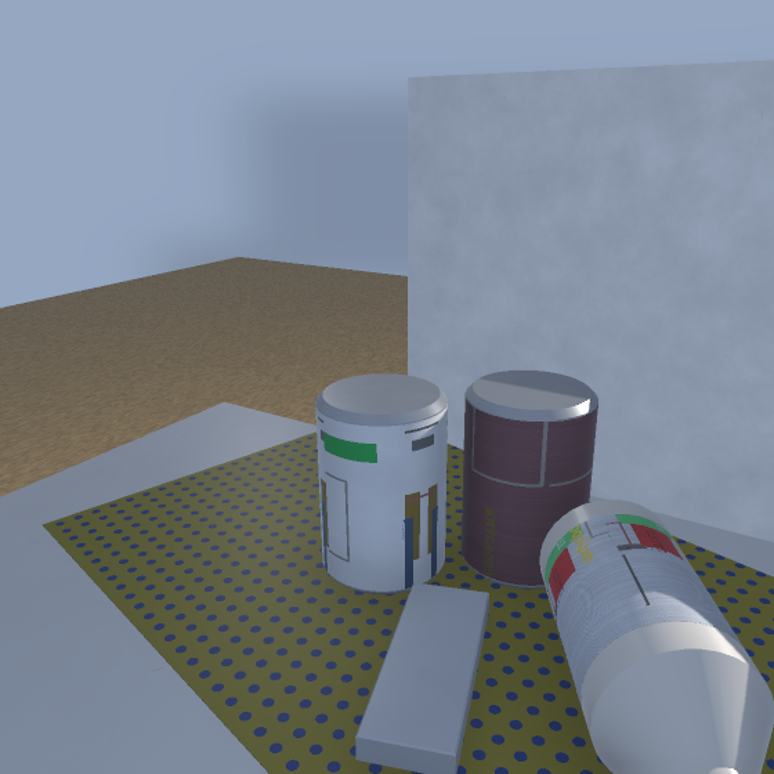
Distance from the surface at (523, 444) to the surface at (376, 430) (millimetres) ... 78
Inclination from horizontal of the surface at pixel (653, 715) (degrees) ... 54
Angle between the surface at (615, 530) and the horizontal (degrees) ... 10
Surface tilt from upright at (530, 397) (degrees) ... 90
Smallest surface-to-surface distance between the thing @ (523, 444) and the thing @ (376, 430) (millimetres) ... 10
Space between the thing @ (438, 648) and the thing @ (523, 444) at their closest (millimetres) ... 25
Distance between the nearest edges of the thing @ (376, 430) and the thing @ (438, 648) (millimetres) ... 7
